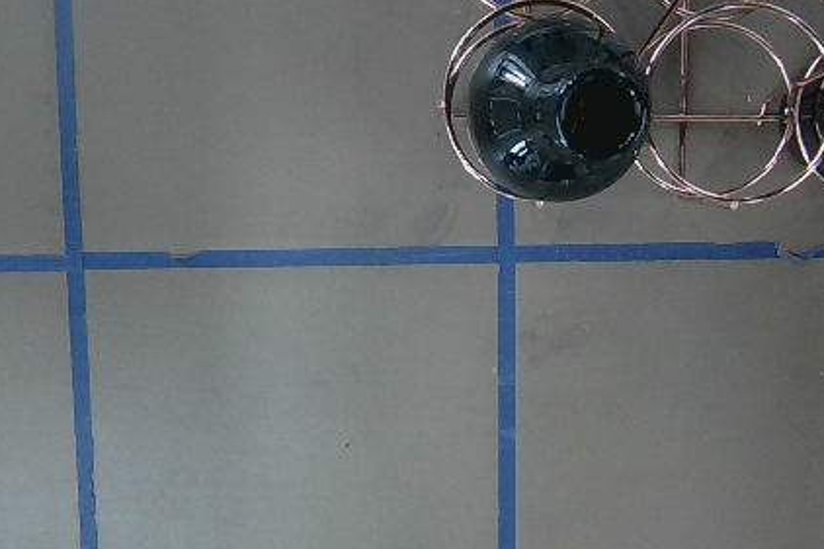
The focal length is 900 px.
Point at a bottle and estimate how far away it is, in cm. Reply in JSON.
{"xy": [559, 92], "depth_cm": 25.0}
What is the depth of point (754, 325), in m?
0.509
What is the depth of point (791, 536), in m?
0.522
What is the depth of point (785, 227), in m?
0.503
